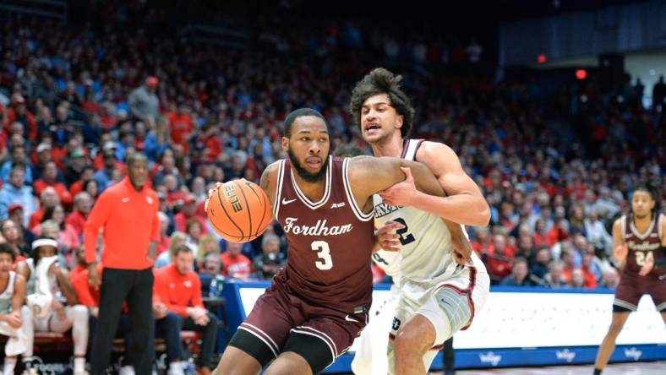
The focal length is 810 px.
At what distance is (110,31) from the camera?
1623 centimetres

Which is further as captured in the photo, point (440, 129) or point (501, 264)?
point (440, 129)

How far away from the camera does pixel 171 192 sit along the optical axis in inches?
431

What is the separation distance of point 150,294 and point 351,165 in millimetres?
3733

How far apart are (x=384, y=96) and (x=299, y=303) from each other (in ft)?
4.23

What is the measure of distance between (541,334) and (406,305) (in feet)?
18.1

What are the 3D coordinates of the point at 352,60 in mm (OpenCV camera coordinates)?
(499, -3338, 21281)

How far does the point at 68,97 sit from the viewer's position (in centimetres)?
1330

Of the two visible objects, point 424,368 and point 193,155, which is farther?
point 193,155

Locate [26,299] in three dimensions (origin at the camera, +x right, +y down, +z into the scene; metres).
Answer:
(-2.74, 1.00, 7.25)

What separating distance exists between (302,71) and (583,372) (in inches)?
473

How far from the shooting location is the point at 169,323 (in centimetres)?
770

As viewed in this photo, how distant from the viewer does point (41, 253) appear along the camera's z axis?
7.50 m

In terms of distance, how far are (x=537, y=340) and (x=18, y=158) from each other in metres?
6.51

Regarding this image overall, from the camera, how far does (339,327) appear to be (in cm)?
400

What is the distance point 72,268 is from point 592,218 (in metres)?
9.65

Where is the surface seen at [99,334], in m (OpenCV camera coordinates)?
(-1.99, 1.25, 6.89)

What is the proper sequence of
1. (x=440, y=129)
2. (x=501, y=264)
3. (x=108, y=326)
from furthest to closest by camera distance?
(x=440, y=129), (x=501, y=264), (x=108, y=326)

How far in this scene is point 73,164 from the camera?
413 inches

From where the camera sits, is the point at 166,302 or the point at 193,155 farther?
the point at 193,155

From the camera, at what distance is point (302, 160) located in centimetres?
394

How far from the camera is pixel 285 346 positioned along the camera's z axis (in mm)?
3928

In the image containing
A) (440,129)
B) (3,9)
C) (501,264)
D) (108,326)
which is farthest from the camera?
(440,129)
